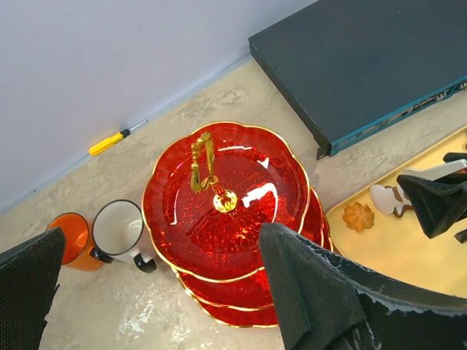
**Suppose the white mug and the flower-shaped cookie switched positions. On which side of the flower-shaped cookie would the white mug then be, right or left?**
Right

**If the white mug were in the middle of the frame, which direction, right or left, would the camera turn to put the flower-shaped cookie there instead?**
Right

